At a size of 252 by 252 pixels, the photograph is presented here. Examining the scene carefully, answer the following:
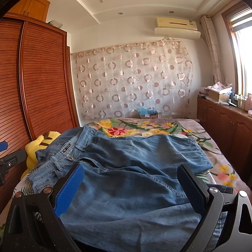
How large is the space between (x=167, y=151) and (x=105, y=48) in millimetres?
2309

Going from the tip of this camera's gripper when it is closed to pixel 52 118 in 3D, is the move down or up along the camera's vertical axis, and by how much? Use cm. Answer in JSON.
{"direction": "up", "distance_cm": 14.1}

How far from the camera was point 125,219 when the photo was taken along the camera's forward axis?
122mm

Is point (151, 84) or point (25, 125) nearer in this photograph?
point (25, 125)

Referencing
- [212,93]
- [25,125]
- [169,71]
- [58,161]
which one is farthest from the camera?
[169,71]

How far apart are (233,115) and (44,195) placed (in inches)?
63.22

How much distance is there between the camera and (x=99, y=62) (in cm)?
205.1

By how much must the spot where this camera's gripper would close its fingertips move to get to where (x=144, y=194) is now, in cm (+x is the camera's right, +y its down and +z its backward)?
(2.4, 5.9, -4.0)

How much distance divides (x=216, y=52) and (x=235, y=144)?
1.535m

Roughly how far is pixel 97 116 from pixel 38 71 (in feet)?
4.998

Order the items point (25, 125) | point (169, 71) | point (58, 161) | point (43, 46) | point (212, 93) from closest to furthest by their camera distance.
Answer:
point (58, 161) → point (25, 125) → point (43, 46) → point (212, 93) → point (169, 71)

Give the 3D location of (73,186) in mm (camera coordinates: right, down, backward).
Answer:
(-43, 48, -85)

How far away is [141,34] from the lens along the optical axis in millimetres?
1799

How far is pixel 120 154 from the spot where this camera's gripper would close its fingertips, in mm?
148

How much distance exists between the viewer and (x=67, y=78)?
1.352m

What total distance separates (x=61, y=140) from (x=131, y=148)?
235mm

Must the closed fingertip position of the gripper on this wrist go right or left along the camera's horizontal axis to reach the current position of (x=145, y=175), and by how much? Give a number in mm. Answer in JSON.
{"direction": "right", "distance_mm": 29}

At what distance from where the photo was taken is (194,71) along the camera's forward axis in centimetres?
178.7

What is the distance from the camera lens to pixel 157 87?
199.7 centimetres

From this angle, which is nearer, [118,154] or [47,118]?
[118,154]

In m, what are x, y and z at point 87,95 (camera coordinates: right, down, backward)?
(-0.750, -0.600, -2.255)

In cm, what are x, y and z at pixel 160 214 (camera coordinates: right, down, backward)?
(4.3, 11.2, -12.3)

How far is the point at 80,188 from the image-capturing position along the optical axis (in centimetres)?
19.0

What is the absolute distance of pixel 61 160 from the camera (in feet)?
0.926

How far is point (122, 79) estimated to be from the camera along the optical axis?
207.0cm

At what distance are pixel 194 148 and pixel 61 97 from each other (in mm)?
1397

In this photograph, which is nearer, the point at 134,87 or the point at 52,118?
the point at 52,118
